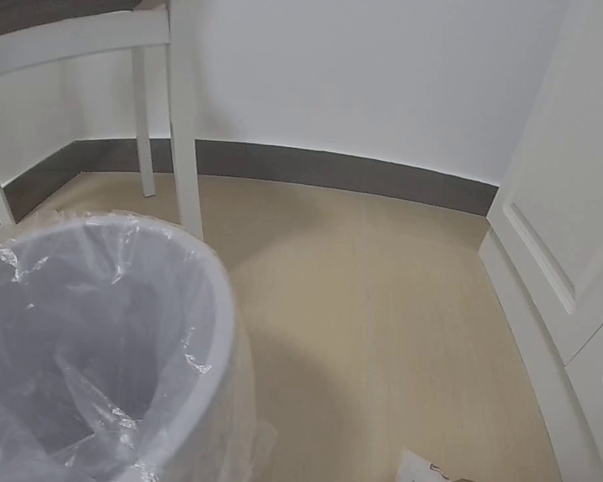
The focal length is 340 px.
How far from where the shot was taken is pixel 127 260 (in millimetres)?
244

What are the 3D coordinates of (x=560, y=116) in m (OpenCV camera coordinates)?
(0.394, -0.223, 0.458)

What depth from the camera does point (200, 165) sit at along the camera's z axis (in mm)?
909

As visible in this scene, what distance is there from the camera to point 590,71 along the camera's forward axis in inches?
15.23

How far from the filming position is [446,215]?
865 mm

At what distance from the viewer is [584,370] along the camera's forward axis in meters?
0.302

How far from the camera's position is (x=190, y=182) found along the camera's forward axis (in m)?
0.467

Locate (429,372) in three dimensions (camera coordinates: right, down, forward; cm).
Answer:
(17.9, 17.9, 43.3)

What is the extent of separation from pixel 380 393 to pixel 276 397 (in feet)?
0.446

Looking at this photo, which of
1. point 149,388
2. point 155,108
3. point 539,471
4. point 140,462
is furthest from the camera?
point 155,108

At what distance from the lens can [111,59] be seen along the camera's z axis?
0.785 meters

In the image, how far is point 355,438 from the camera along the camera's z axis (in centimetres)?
34.4

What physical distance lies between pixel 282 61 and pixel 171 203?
15.66 inches

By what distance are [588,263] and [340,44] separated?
0.649 metres

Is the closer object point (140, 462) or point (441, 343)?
point (140, 462)

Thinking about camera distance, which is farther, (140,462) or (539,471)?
(539,471)

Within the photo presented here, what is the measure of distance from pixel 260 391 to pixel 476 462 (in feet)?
0.933

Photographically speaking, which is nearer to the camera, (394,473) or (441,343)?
(394,473)

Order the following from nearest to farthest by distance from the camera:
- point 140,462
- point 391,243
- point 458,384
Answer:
point 140,462
point 458,384
point 391,243

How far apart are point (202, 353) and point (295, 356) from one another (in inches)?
12.13

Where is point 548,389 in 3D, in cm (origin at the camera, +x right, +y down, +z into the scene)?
(34.8, 19.0, 37.2)

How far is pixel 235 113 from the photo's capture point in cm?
83.8

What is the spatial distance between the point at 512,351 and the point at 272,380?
0.392 meters
